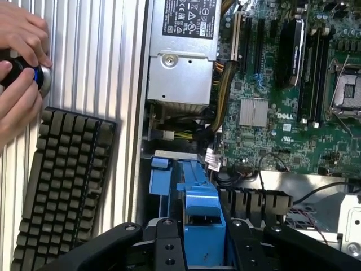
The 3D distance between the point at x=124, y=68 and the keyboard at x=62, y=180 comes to 22.0 centimetres.
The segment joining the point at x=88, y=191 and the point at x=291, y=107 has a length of 36.8 centimetres.
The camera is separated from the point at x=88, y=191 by 37.4 centimetres.
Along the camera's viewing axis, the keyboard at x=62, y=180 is 37.2 centimetres out.
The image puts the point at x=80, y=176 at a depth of 36.6 centimetres.
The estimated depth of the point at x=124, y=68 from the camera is 39.3 centimetres.
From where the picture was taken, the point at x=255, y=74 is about 35.4 centimetres away.
